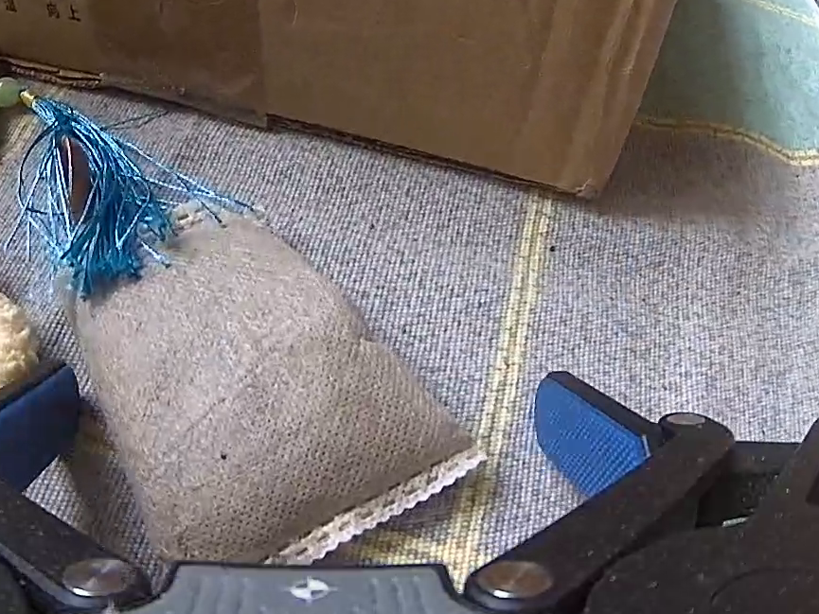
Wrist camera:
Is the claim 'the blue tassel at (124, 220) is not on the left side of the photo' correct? no
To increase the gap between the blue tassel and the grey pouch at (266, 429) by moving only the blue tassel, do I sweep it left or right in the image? left
